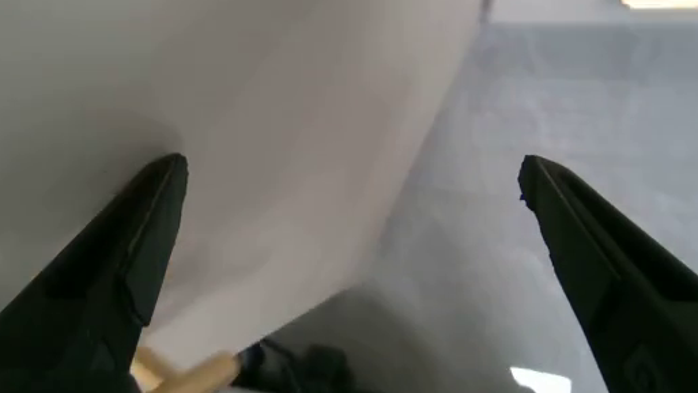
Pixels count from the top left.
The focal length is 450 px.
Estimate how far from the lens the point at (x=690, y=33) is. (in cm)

About 62 centimetres.

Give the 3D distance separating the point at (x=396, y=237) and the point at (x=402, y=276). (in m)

That's roughly 0.06 metres.

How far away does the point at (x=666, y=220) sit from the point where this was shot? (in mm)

It's about 607 millimetres away.

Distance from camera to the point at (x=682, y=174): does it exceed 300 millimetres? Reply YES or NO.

YES

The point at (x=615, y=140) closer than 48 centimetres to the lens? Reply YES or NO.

NO

